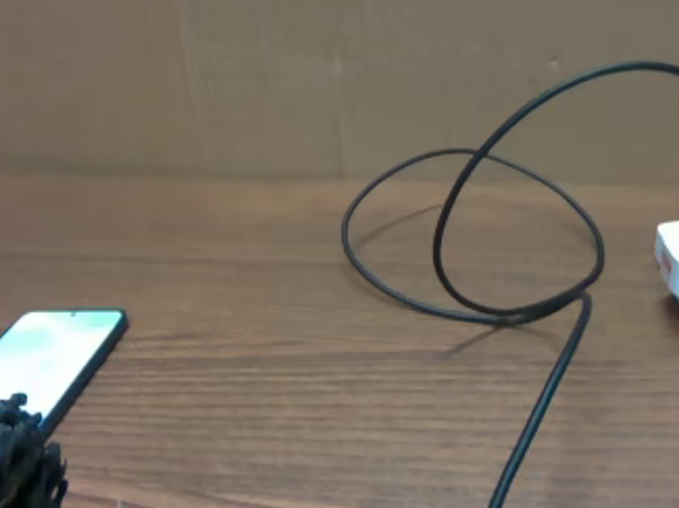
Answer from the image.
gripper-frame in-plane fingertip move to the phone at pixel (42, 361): left: 0.22 m, down: 0.18 m
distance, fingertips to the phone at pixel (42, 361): 0.38 m
